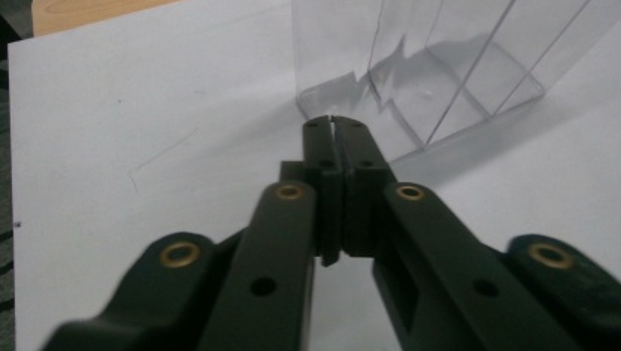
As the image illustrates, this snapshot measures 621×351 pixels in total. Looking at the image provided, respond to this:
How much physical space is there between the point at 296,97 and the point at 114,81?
0.10 m

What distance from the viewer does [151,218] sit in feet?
0.45

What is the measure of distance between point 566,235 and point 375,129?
0.09m

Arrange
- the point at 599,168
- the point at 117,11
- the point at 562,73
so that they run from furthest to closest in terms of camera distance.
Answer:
the point at 117,11, the point at 562,73, the point at 599,168

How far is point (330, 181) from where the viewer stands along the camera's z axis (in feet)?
0.28

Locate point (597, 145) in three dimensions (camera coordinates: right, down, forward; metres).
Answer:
(0.142, -0.015, 0.159)

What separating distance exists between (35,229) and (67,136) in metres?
0.05

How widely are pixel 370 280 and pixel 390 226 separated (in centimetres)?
5.9

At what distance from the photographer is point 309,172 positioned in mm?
88

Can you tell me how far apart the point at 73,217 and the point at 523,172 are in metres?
0.20

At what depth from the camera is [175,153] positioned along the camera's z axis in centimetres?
15.5

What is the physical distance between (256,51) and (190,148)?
73mm

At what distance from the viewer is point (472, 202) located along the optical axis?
143 millimetres

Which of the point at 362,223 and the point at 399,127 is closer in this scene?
the point at 362,223

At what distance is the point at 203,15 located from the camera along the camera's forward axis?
20.7cm

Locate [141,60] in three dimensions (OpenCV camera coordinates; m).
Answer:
(-0.098, -0.067, 0.186)

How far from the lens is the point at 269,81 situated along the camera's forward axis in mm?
179

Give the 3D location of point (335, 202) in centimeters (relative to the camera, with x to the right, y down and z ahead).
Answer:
(0.7, 0.7, 8.7)

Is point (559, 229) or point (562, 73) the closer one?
point (559, 229)

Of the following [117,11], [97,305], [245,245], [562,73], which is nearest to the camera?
[245,245]

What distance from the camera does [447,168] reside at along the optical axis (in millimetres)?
152

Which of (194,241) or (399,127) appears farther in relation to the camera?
(399,127)

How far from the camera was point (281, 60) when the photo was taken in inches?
7.32
